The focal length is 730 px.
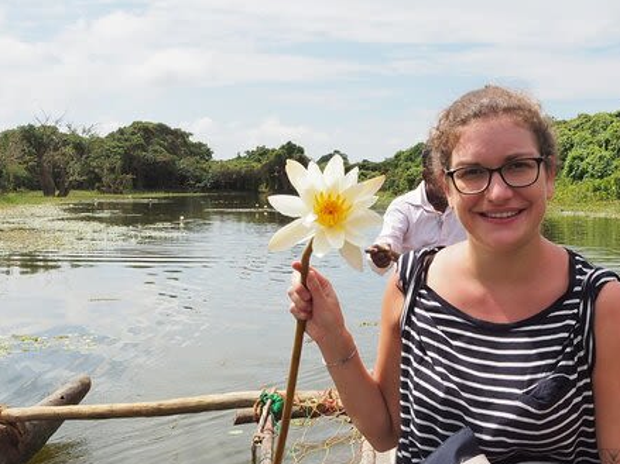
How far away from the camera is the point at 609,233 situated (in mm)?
18633

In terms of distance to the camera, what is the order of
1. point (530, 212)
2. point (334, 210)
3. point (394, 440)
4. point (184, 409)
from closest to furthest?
point (334, 210) < point (530, 212) < point (394, 440) < point (184, 409)

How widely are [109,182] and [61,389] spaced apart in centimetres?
5213

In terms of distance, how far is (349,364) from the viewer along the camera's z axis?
1706 millimetres

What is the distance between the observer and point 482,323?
5.12ft

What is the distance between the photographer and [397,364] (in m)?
1.81

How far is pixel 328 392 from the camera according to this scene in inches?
179

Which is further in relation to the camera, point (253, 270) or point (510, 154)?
point (253, 270)

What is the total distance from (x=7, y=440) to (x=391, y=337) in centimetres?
403

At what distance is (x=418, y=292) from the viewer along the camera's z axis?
1.73 meters

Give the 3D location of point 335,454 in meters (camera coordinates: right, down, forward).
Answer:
(0.19, 1.57, 5.22)

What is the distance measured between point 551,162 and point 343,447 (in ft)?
13.5

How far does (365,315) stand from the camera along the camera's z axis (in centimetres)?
1007

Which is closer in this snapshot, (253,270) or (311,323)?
(311,323)

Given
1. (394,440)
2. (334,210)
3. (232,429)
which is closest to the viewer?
(334,210)

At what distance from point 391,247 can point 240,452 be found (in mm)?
1932

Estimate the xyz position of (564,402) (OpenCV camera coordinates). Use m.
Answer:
(0.52, 0.35, 1.46)

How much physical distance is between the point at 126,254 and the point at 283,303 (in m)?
6.46

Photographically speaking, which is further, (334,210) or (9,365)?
(9,365)

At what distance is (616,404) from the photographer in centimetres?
144

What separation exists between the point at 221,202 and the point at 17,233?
83.4 feet

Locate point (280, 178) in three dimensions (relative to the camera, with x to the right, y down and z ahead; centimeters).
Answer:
(-245, -455, 6175)

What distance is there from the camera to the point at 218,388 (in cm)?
707
